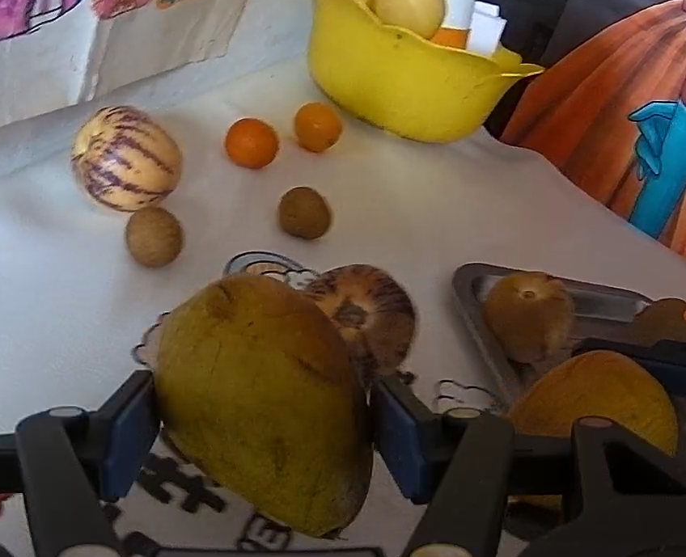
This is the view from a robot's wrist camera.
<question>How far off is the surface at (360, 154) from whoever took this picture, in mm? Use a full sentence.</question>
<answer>Looking through the camera, the surface at (360, 154) is about 443 mm away.</answer>
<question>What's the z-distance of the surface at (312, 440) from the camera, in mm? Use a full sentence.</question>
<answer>Seen from the camera, the surface at (312, 440) lies at a depth of 128 mm.</answer>
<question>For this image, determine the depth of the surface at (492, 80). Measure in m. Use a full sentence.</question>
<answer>The surface at (492, 80) sits 0.45 m from the camera.</answer>
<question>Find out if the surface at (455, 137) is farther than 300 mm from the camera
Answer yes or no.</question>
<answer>Yes.</answer>
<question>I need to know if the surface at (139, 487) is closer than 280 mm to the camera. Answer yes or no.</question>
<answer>Yes.</answer>
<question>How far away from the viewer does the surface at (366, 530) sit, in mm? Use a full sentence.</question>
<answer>The camera sees the surface at (366, 530) at a depth of 196 mm.</answer>
